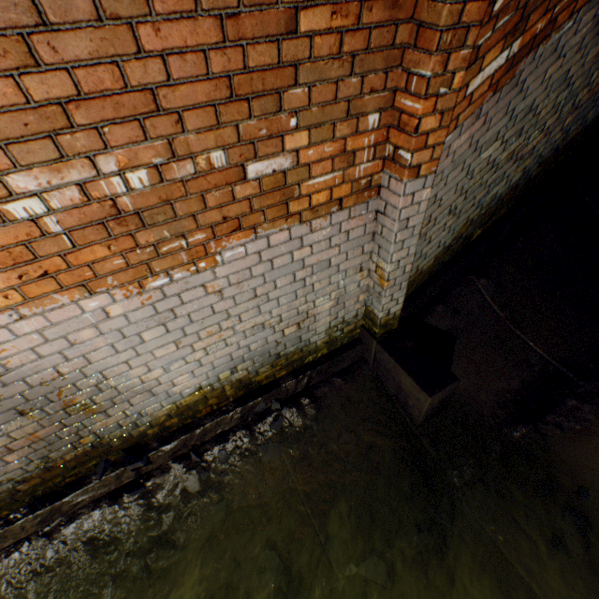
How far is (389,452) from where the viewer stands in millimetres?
2867

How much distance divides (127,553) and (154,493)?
42 centimetres

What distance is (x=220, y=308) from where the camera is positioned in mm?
2055

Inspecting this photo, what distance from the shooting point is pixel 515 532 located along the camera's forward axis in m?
2.45

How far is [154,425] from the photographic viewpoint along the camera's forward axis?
2469 mm

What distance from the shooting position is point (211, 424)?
2.66m

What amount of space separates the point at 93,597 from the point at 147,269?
257cm

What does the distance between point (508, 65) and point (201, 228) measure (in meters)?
2.27

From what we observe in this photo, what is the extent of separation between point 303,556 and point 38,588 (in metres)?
1.98

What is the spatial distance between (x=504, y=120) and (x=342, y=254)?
1606mm

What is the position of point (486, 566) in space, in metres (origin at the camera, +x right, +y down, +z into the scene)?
(1.48, 2.11, 2.37)

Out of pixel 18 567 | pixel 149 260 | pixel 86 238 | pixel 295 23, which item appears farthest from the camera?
pixel 18 567

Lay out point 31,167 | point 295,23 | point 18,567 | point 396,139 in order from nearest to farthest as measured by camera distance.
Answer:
1. point 31,167
2. point 295,23
3. point 396,139
4. point 18,567

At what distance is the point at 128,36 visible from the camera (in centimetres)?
101

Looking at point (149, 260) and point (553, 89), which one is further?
point (553, 89)

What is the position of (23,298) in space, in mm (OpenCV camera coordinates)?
(-1307, -7, 1420)

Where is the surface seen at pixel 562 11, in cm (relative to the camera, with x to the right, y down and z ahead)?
(170, -186, 193)

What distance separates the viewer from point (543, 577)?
227 centimetres

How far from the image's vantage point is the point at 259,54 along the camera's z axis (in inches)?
48.4

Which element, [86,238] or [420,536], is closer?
[86,238]

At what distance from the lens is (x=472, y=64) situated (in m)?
1.83

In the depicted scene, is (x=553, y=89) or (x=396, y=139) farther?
(x=553, y=89)

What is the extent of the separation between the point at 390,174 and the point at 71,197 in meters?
1.74
